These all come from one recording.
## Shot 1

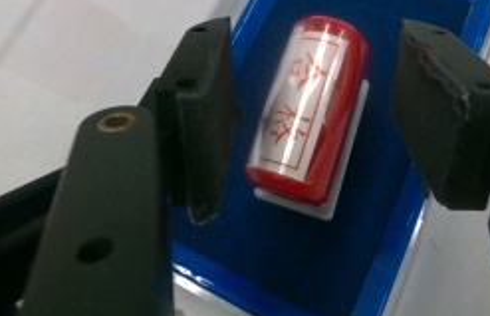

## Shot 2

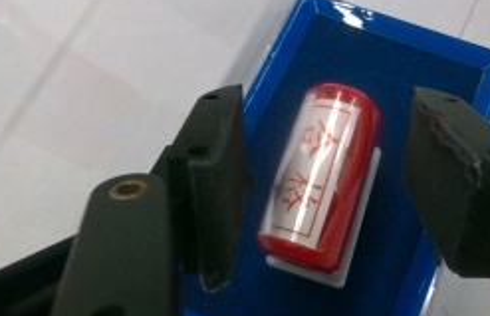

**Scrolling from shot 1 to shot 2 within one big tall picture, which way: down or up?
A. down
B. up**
B.

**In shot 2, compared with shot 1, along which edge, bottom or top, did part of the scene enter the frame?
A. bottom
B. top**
B.

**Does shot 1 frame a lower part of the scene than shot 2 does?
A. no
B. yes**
B.

